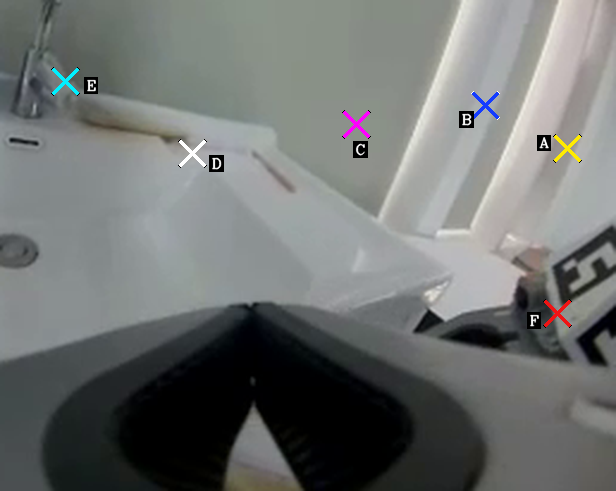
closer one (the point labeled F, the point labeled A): the point labeled F
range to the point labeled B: 130.8 cm
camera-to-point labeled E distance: 38.5 cm
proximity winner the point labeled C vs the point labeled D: the point labeled D
